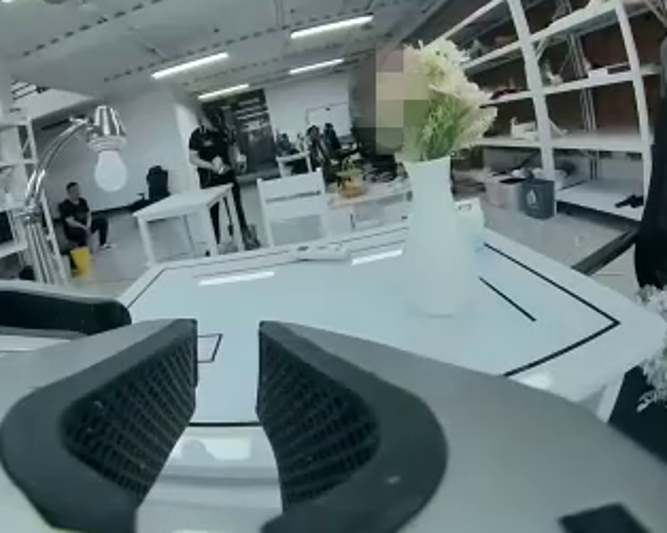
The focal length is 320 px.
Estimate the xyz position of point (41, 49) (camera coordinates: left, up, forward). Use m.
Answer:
(3.396, 2.428, 2.151)

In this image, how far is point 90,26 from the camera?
219.3cm

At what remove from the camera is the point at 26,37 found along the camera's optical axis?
1794 millimetres

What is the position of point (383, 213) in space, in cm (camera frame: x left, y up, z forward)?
(-44.0, 44.4, 287.2)

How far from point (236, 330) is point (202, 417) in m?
0.169

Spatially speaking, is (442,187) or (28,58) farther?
(28,58)

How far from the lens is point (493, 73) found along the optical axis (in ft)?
11.161

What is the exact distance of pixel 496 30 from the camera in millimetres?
2989

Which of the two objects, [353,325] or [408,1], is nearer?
[353,325]

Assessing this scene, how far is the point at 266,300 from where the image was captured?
0.568 metres

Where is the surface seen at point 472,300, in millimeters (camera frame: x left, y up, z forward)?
(-195, -52, 479)

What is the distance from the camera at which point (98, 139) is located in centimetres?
33.4

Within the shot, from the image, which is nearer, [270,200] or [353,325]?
[353,325]

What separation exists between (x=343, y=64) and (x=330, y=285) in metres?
5.448

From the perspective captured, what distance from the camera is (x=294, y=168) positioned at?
5612mm

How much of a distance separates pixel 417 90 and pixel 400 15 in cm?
566.0

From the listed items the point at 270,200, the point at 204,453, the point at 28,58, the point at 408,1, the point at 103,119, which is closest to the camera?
the point at 204,453

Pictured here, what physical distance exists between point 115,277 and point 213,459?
356.9 centimetres

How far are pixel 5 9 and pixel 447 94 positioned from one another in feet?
11.989

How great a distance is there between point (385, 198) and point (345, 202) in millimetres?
345

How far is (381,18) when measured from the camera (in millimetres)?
4384

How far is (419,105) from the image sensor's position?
0.355 m

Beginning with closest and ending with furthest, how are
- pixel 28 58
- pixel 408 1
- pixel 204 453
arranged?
pixel 204 453 → pixel 28 58 → pixel 408 1
